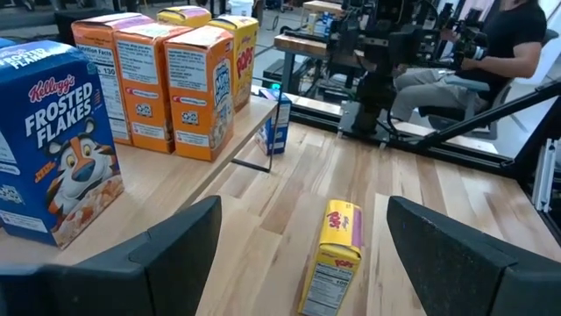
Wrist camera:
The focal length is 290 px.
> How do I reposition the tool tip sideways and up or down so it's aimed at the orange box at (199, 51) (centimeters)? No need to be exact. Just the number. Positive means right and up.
[-8, +6]
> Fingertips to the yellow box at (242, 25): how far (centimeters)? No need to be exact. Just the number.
31
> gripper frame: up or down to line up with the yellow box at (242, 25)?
up
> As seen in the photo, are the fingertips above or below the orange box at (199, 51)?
below
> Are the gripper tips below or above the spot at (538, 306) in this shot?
above
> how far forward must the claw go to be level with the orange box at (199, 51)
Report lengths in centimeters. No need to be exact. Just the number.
16
